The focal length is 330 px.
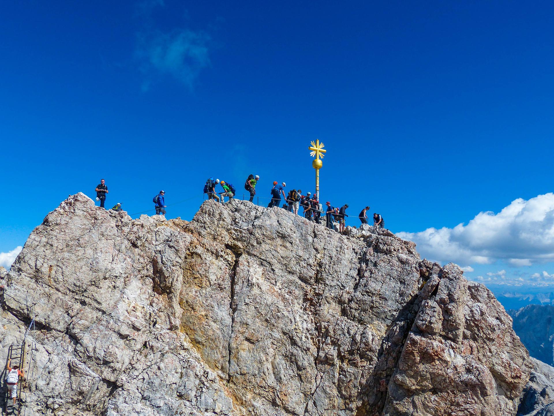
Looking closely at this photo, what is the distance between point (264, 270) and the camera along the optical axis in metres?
26.6

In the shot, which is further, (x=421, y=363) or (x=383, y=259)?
(x=383, y=259)

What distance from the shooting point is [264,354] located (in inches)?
947

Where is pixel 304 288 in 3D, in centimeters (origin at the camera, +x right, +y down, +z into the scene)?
(224, 647, 2672)

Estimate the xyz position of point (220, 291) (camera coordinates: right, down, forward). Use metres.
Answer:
(-4.30, 6.32, 25.27)

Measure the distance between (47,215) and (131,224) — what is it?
17.5 ft

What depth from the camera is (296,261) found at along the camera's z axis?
89.6 feet

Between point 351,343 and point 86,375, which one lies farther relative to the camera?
point 351,343

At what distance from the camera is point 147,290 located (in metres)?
24.0

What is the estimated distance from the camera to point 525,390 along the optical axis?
30.6 meters

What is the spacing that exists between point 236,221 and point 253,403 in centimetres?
1340

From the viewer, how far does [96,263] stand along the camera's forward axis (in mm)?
22719

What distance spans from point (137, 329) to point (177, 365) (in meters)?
3.57

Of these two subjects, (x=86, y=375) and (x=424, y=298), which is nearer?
(x=86, y=375)

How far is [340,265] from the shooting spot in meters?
27.7

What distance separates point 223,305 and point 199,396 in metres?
5.99

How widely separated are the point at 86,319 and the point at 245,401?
12.0 metres

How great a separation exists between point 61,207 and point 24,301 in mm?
6514

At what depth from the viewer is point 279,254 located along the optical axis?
2723cm

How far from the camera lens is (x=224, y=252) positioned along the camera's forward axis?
26.6 metres

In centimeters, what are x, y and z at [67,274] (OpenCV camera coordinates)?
(-1387, 439, 2205)
